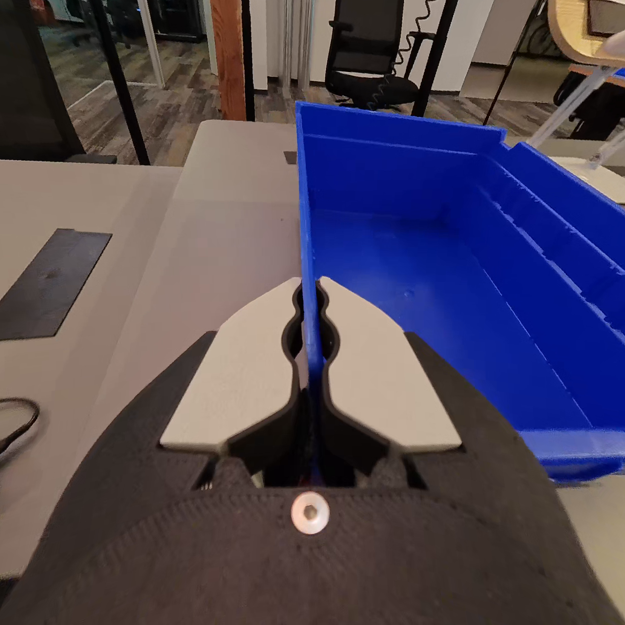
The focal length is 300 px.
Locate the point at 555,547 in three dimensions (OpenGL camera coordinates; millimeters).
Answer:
(39, -37, -50)

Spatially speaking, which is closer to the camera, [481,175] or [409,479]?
[409,479]

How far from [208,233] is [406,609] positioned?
12.57 inches

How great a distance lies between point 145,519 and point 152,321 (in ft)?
0.679

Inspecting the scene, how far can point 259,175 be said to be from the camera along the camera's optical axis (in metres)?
0.409

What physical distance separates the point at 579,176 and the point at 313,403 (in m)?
0.625

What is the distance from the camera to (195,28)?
4382mm

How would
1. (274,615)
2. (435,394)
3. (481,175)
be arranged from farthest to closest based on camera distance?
(481,175), (435,394), (274,615)

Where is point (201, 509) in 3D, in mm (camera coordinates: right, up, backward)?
(-18, -32, -50)

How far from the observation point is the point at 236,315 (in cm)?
10.1

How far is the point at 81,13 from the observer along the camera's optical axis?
4027 mm

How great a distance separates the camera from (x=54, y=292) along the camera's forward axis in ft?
1.134

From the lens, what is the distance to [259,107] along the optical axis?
10.116 ft

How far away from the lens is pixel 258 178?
40.4 cm

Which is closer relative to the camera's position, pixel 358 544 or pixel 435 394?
pixel 358 544

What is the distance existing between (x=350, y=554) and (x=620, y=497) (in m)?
0.227

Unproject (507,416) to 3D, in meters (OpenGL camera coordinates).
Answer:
(0.128, -0.068, -0.202)

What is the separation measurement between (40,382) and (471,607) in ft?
1.177

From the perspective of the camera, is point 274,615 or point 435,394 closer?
point 274,615

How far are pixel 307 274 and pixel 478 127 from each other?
283 millimetres

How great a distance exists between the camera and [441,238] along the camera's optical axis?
33.3 cm

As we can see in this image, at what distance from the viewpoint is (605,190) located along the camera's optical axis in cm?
46.4

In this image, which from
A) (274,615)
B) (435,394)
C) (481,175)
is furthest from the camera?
(481,175)
